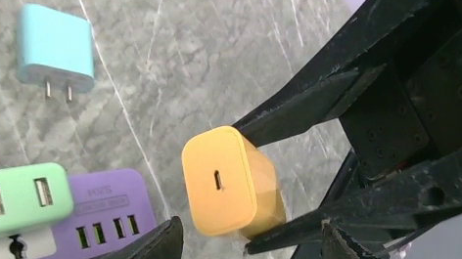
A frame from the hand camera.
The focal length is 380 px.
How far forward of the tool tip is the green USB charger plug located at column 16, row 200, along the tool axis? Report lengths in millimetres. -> 11
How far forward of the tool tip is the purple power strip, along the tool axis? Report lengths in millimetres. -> 57
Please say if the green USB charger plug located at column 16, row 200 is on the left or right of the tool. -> left
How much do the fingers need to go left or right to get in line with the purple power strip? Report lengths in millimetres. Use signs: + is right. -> -88
